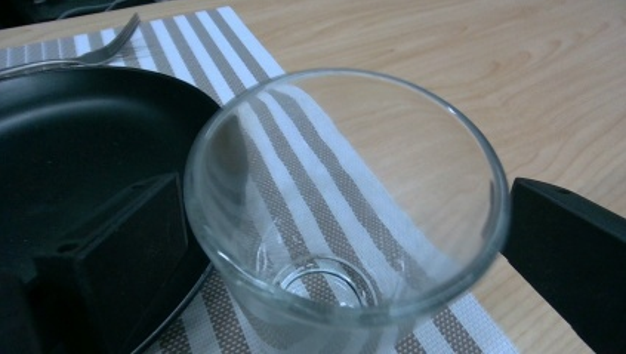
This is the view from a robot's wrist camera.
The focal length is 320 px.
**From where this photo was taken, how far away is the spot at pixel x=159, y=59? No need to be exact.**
Somewhere near 28 cm.

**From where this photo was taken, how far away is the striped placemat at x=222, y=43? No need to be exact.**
Somewhere near 30 cm.

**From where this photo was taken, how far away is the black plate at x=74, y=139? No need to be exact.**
Somewhere near 21 cm.

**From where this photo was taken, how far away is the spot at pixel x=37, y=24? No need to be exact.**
Somewhere near 31 cm.

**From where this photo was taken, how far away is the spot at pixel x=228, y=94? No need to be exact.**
Somewhere near 25 cm.

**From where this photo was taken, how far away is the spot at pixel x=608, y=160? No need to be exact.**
Somewhere near 22 cm.

